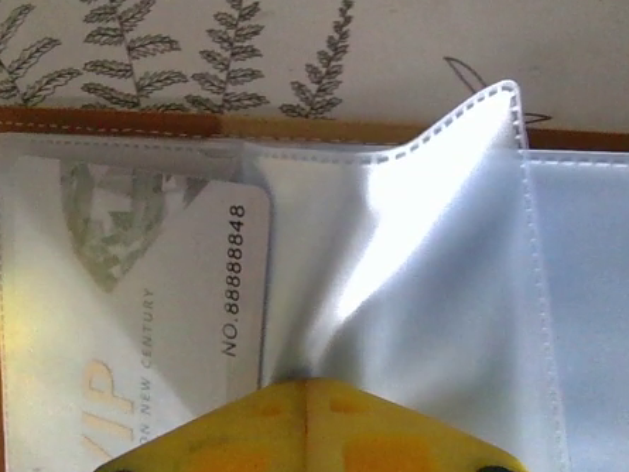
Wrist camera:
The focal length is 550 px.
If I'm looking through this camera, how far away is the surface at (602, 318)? about 8.4 centimetres
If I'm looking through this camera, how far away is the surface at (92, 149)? about 10.5 centimetres
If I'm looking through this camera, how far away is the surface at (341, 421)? about 7.7 centimetres
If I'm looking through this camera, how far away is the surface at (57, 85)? about 10.9 centimetres
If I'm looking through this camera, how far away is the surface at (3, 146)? about 11.3 centimetres
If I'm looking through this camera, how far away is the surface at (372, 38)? about 8.9 centimetres
